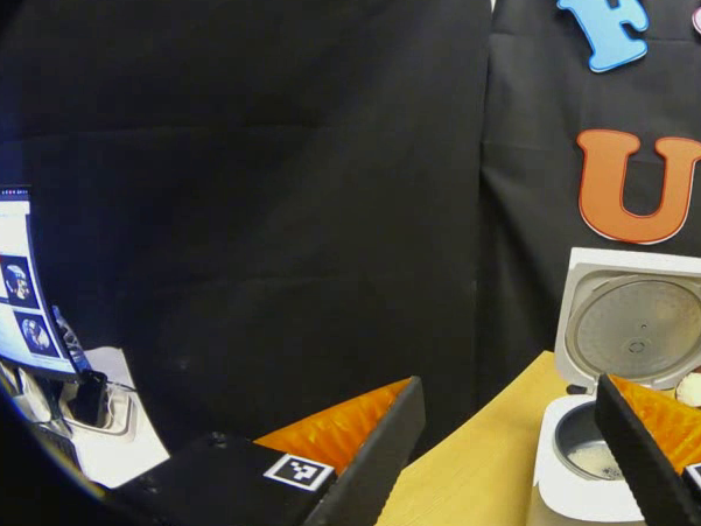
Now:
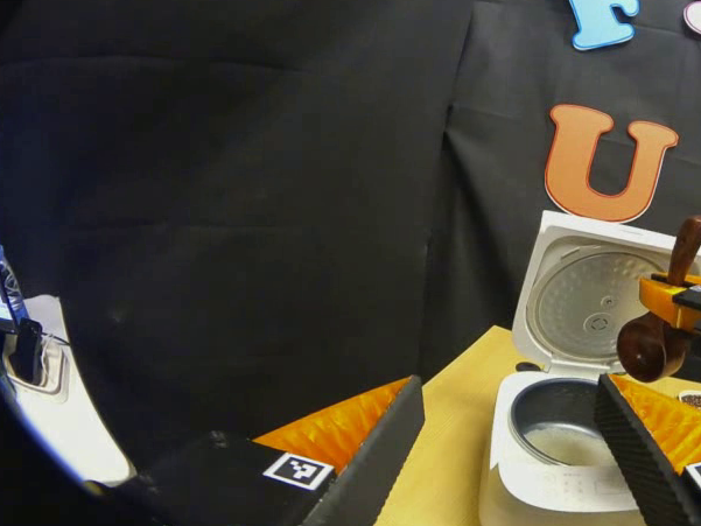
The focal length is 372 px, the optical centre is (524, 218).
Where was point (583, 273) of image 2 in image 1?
[616, 302]
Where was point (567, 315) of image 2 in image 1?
[605, 341]
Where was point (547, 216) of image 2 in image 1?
[575, 253]
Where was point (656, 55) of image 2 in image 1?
[672, 67]
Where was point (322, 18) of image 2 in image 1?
[341, 72]
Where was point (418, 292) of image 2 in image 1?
[470, 322]
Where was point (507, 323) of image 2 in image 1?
[551, 352]
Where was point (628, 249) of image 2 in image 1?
[655, 276]
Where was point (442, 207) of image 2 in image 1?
[486, 240]
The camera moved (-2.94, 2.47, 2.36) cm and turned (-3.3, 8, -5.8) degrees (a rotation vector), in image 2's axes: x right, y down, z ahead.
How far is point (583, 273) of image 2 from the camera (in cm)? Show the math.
Match in image 1: (616, 302)
Lens distortion: too large to triangulate
Depth by eye ~ 42.4 cm
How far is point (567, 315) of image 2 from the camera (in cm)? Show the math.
Match in image 1: (605, 341)
Lens distortion: too large to triangulate
Depth by eye ~ 45.0 cm
